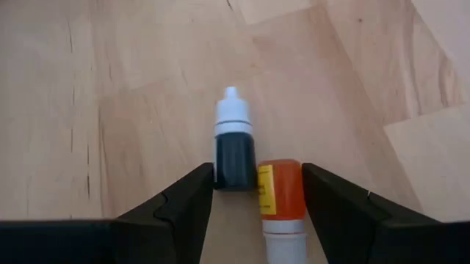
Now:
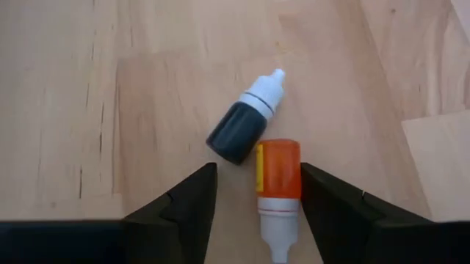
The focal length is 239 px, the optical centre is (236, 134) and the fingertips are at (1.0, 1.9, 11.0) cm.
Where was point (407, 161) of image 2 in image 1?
[395, 167]
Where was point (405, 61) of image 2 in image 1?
[378, 68]
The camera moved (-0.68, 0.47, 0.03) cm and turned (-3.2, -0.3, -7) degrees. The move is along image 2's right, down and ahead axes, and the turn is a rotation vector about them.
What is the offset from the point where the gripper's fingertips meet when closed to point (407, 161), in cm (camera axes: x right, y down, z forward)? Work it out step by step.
Match in image 1: (395, 167)
Lens distortion: small, but the shift is too small to rely on once the turn is undone
Estimated depth: about 10.1 cm
Right of the camera = (x - centre x) * depth / focal length = (407 - 236) * 10.1 / 239 = 7.2 cm
Down from the camera = (y - centre y) * depth / focal length = (161 - 134) * 10.1 / 239 = 1.1 cm
Offset = (right, down, depth) - fingertips = (7.2, 1.1, 10.1) - (1.0, 1.9, 11.0) = (6.2, -0.8, -0.9) cm
Would closing now pinch that exact spot? no
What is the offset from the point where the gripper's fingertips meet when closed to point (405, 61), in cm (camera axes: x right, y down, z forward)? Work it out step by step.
Match in image 1: (378, 68)
Lens distortion: small
With the camera's turn undone = (378, 68) rotated by (3.2, 0.3, 7) degrees = (390, 72)
Shift in x = 390 - 405 = -15 px
Pixels from centre = 390 - 236 = 154 px
Depth = (focal length * move right - pixels from centre * move ahead) / shift = (239 * (-0.68) - 154 * 0.03) / (-15) = (-162.52 - 4.62) / (-15) = -167.14 / (-15) = 11.1 cm
Right of the camera = (x - centre x) * depth / focal length = (405 - 236) * 11.1 / 239 = 7.8 cm
Down from the camera = (y - centre y) * depth / focal length = (61 - 134) * 11.1 / 239 = -3.4 cm
Offset = (right, down, depth) - fingertips = (7.8, -3.4, 11.1) - (1.0, 1.9, 11.0) = (6.8, -5.3, 0.1) cm
Would closing now pinch that exact spot? no
